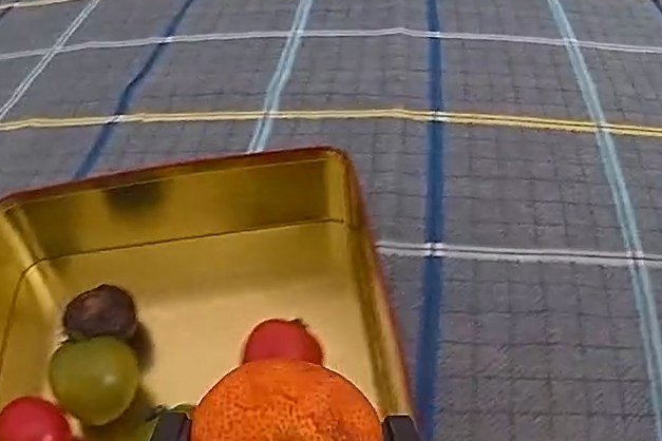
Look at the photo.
**quick one: in the image, would the green grape go down or up to get to the gold-lined red tin at (173, 202)?**
up

**Does the green grape stay within the width that fits between gripper fingers opened to 70 mm? Answer yes or no.**
yes

